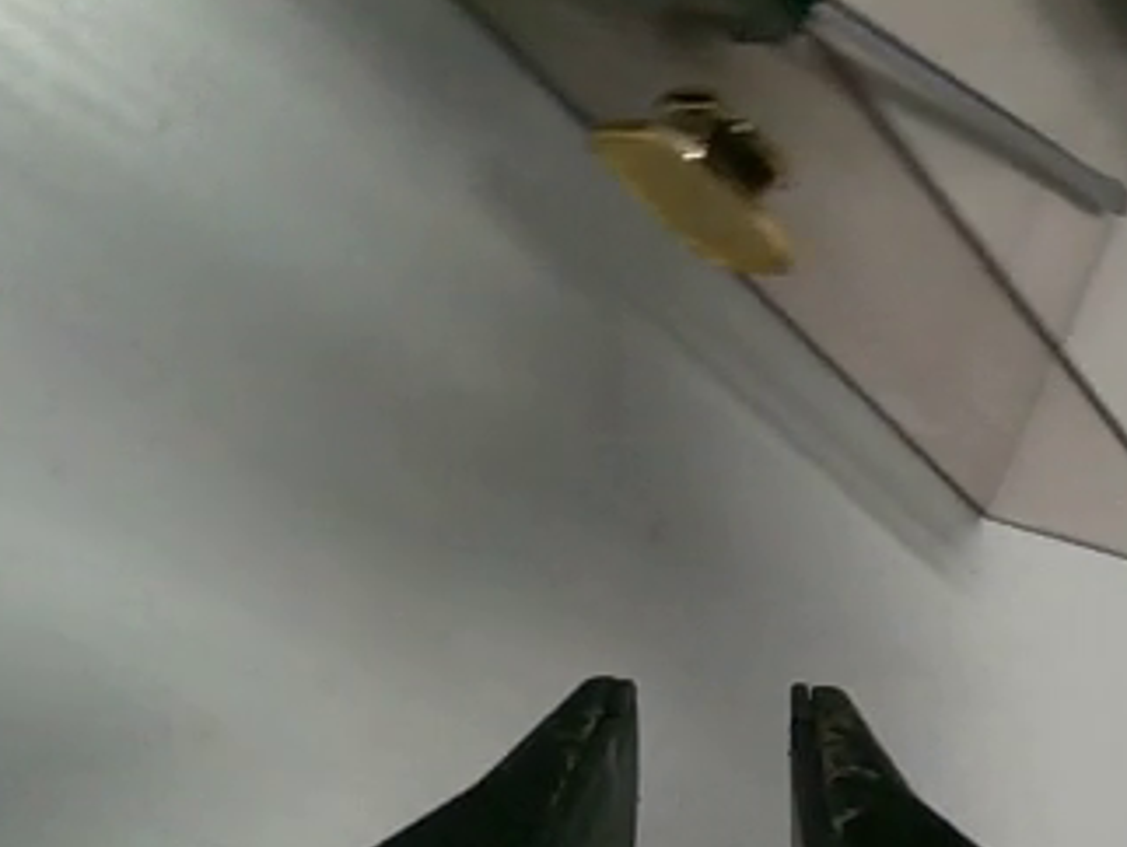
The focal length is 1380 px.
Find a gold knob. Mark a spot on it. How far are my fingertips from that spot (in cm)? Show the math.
Where the fingertips would meet: at (711, 714), depth ≈ 14.9 cm
Gold knob: at (698, 162), depth ≈ 21.5 cm
Ahead = object depth - fingertip depth = 21.5 - 14.9 = 6.6 cm
Right of the fingertips ≈ -0.5 cm
Down from the fingertips ≈ -7.9 cm
Straight-line distance = √(ahead² + right² + down²) = √(6.6² + (-0.5)² + (-7.9)²) = 10.3 cm
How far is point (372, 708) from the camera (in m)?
0.24
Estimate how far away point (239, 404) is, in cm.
21.4
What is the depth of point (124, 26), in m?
0.19
